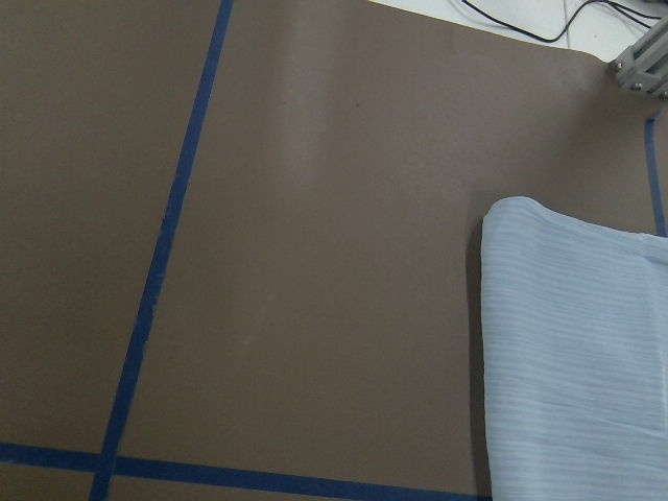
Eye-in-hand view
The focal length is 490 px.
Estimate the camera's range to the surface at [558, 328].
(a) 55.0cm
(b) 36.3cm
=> (b)
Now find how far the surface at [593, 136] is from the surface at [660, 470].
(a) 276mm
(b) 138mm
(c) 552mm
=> (a)
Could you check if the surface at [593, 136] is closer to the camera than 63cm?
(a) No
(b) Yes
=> (b)
